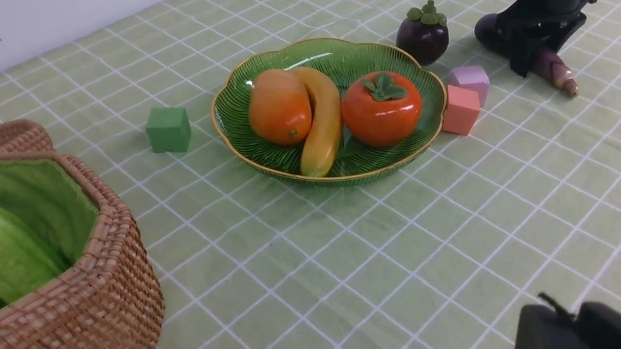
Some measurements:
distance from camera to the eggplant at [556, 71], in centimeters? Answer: 69.4 centimeters
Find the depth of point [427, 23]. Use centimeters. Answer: 71.2 centimeters
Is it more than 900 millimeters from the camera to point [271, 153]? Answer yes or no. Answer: no
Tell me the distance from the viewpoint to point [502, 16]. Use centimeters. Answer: 72.7 centimeters
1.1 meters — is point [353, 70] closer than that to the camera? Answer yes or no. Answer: yes
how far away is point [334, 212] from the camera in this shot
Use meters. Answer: 0.574 meters
